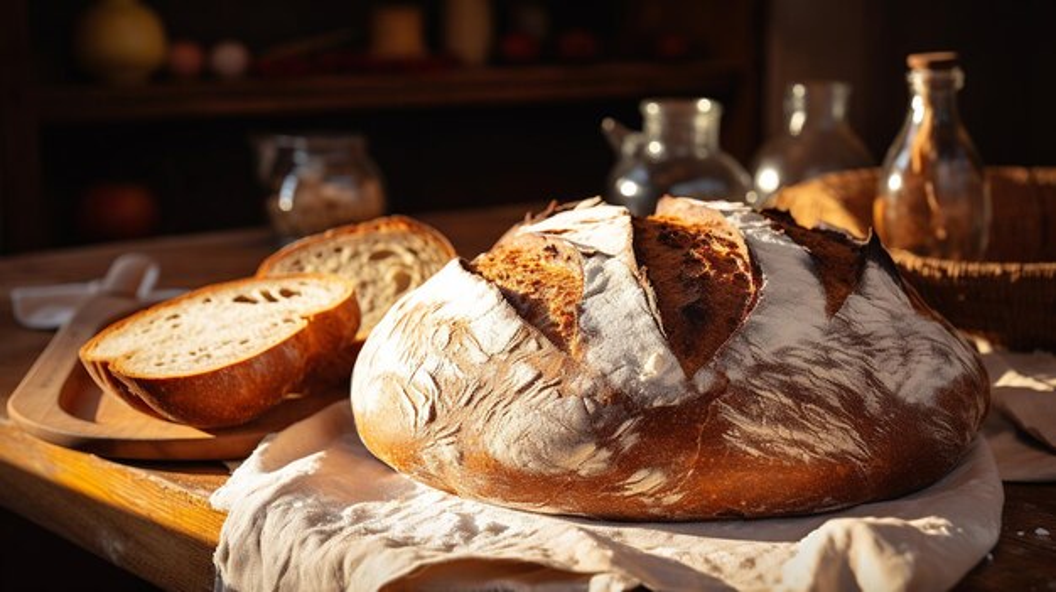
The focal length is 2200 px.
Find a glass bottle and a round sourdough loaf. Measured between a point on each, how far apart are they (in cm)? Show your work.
Glass bottle: at (933, 171), depth: about 134.3 cm
Round sourdough loaf: at (670, 371), depth: about 101.4 cm
Difference in the image plane: about 21.4 cm
Depth difference = 134.3 - 101.4 = 32.9 cm
Distance = sqrt(difference in the image plane^2 + depth difference^2) = sqrt(21.4^2 + 32.9^2) = 39.2 cm
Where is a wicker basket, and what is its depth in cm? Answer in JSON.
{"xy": [964, 285], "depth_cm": 122.5}
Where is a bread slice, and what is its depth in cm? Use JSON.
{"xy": [228, 348], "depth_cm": 118.1}
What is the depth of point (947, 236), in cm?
134.8
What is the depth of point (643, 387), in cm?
101.2
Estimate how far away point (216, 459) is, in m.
1.146
